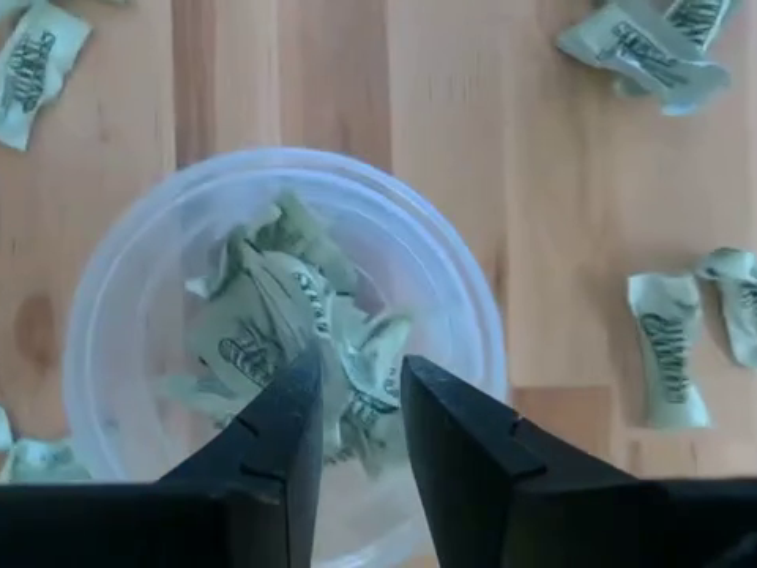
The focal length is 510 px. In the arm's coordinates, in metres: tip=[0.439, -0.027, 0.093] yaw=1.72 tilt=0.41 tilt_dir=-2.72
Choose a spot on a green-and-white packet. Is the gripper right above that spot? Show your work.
Green-and-white packet: pixel (35, 60)
Spot straight below the gripper: (377, 340)
Offset right in the image ≈ -0.140 m
Offset up in the image ≈ 0.115 m
Image right, in the arm's axes = (cos(yaw), sin(yaw)) = (cos(1.72), sin(1.72)) = (-0.149, 0.989)
Image up, in the arm's axes = (-sin(yaw), cos(yaw)) = (-0.989, -0.149)
Move = offset right * image right + offset up * image up = -0.140 * (-0.149, 0.989) + 0.115 * (-0.989, -0.149) = (-0.093, -0.156) m
New position = tip + move = (0.439, -0.027) + (-0.093, -0.156) = (0.346, -0.183) m
Distance to move = sqrt((-0.093)^2 + (-0.156)^2) = 0.182 m
Lined up (within 0.02 m)? 0.182 >= 0.02, so no
